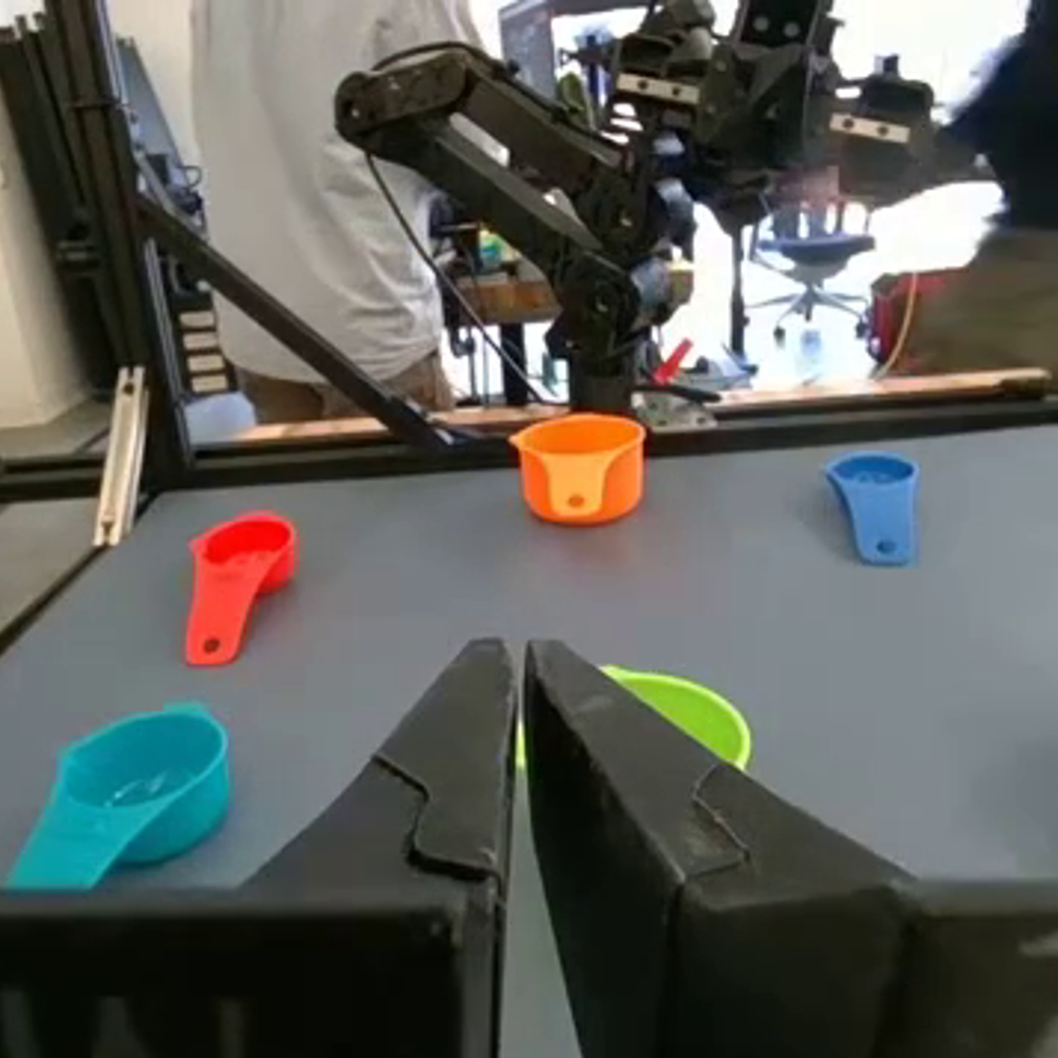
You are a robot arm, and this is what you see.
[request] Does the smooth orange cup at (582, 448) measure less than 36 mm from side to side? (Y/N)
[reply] N.
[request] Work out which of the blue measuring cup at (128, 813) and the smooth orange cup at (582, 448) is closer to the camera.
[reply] blue measuring cup
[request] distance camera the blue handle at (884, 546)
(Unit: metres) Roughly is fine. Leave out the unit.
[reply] 0.59
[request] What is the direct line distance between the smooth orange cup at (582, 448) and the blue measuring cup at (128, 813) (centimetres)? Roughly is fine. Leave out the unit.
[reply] 45
